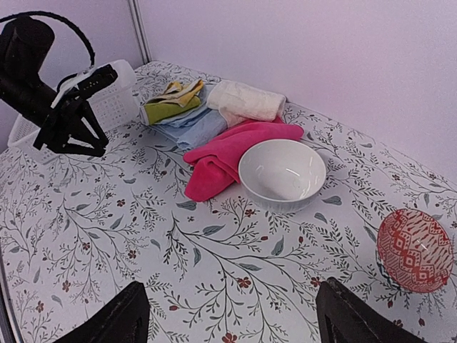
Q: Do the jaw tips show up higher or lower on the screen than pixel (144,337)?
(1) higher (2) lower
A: (1)
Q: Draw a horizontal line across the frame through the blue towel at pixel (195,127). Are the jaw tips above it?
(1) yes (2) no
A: (2)
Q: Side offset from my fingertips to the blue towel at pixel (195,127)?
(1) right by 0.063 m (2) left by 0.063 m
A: (2)
